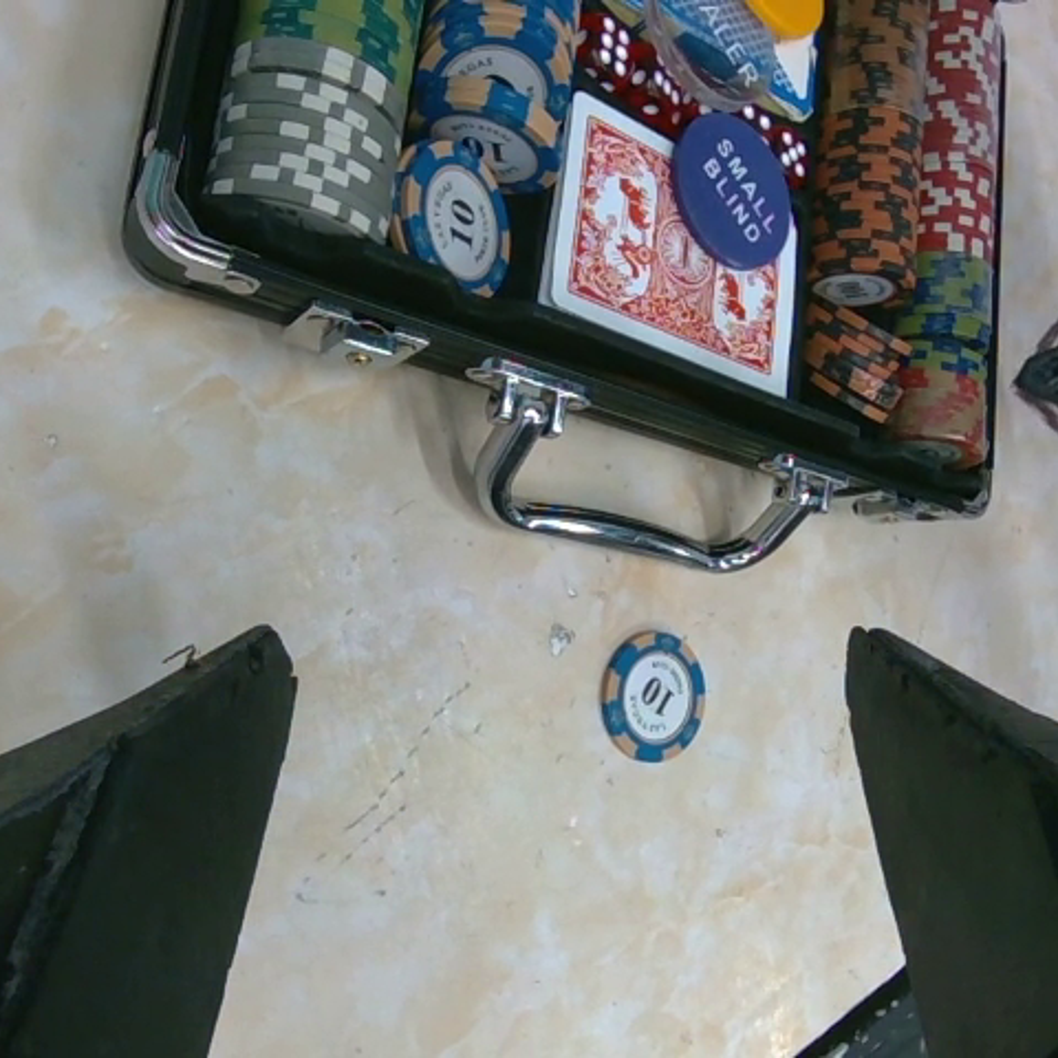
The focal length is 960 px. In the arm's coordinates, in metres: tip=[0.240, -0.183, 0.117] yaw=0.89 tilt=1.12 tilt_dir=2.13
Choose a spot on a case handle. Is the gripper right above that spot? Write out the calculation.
Case handle: at (534, 397)
Going straight down, the gripper lands at: (329, 660)
Offset right in the image ≈ 0.039 m
Offset up in the image ≈ 0.066 m
Image right, in the arm's axes = (cos(yaw), sin(yaw)) = (cos(0.89), sin(0.89)) = (0.629, 0.777)
Image up, in the arm's axes = (-sin(yaw), cos(yaw)) = (-0.777, 0.629)
Move = offset right * image right + offset up * image up = 0.039 * (0.629, 0.777) + 0.066 * (-0.777, 0.629) = (-0.027, 0.072) m
New position = tip + move = (0.240, -0.183) + (-0.027, 0.072) = (0.213, -0.111) m
Distance to move = sqrt((-0.027)^2 + 0.072^2) = 0.077 m
Lined up (within 0.02 m)? 0.077 >= 0.02, so no
